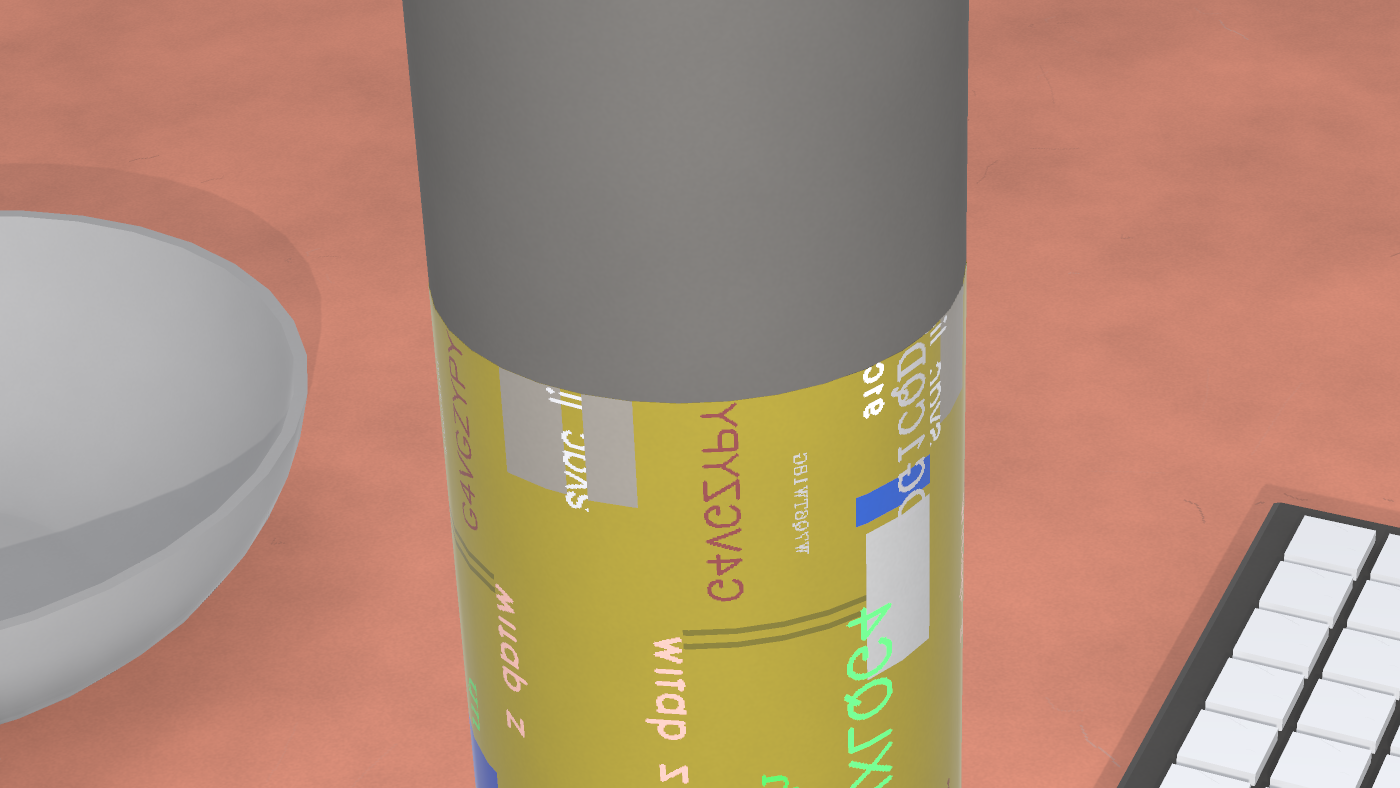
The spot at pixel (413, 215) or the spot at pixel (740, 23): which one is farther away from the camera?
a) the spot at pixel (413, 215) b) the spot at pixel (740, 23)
a

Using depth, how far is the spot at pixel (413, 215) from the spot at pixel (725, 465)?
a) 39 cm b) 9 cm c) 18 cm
a

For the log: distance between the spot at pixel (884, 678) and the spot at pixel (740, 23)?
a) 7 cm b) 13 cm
b

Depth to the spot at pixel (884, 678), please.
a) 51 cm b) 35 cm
a

